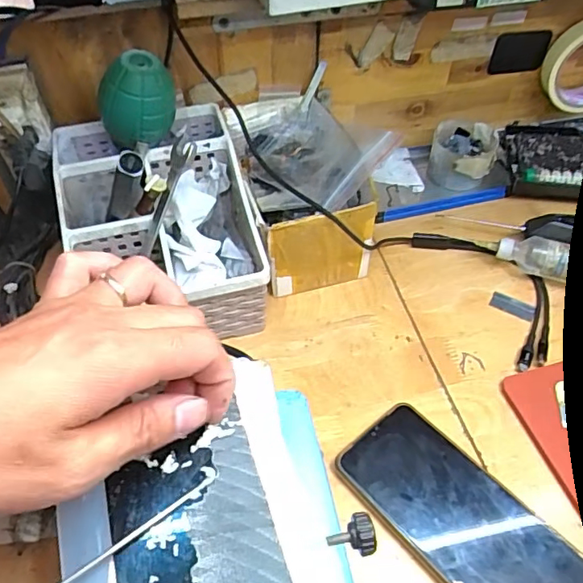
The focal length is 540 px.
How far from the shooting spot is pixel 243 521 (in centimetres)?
23.7

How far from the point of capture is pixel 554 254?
0.47 meters

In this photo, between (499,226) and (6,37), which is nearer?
(6,37)

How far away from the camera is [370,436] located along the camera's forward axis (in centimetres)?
39.4

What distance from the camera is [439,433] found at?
397mm

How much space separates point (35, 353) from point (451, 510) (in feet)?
0.92

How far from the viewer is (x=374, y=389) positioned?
0.43m

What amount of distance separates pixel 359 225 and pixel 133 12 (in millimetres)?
262

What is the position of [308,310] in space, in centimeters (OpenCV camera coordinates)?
(1.6, 1.7, 48.5)

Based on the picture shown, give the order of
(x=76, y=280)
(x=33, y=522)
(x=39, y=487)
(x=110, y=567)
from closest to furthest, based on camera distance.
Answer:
(x=39, y=487) < (x=110, y=567) < (x=76, y=280) < (x=33, y=522)

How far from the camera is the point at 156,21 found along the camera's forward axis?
0.46 meters

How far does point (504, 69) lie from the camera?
556 millimetres

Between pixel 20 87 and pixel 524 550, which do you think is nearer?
pixel 524 550

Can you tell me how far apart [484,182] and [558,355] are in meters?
0.21

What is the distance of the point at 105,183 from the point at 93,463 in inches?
12.71

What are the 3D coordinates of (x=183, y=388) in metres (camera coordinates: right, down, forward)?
(-0.051, 0.046, 0.256)

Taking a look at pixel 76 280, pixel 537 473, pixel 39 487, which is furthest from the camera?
pixel 537 473

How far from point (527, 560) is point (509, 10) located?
46.4 centimetres

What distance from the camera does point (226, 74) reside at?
1.688 feet

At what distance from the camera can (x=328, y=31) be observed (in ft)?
1.62

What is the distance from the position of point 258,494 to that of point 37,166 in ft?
1.24

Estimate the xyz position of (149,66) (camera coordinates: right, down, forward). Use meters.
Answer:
(-0.110, -0.175, 0.420)

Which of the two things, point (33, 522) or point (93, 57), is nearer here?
point (33, 522)
